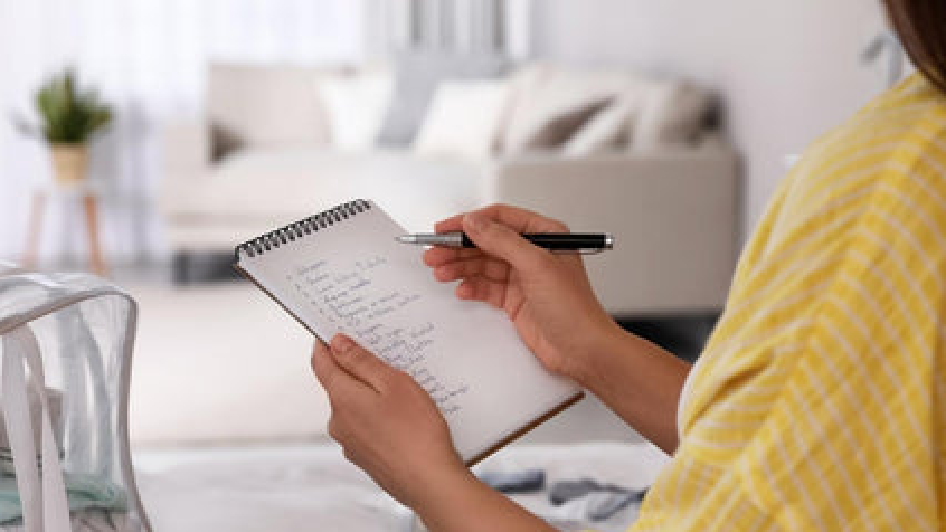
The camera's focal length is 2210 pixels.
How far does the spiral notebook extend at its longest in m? 0.22 m.
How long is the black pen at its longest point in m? 0.15 m.
